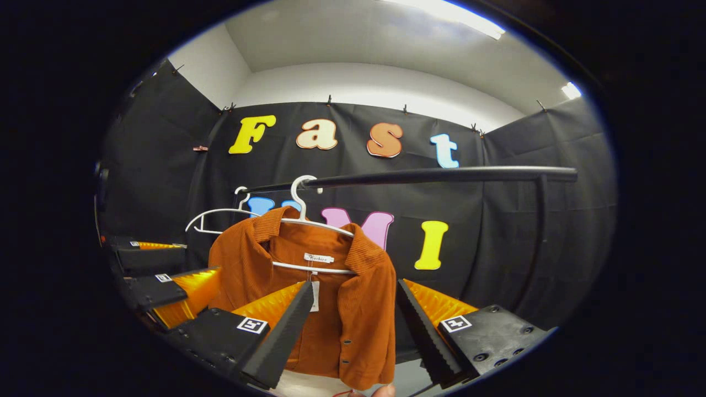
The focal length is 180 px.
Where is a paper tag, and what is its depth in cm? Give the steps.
Pixel: (317, 258)
Endpoints: (303, 256), (333, 260)
Span in pixels = sqrt((333 - 303)^2 + (260 - 256)^2) = 30 px
Real span: about 5.9 cm
Distance from the camera = focal length * real span / span in pixels = 180 * 5.9 / 30 = 35.4 cm
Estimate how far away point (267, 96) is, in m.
1.166
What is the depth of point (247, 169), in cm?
87.3
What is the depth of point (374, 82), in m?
1.314
